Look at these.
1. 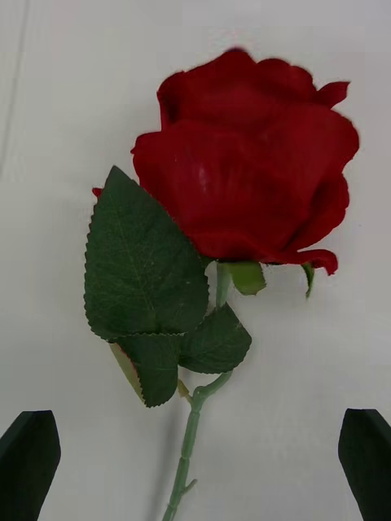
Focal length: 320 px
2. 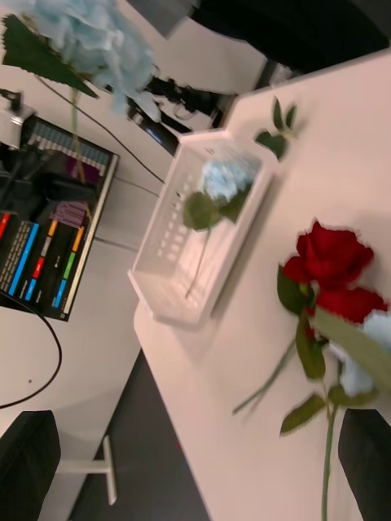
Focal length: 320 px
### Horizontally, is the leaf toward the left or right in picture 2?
right

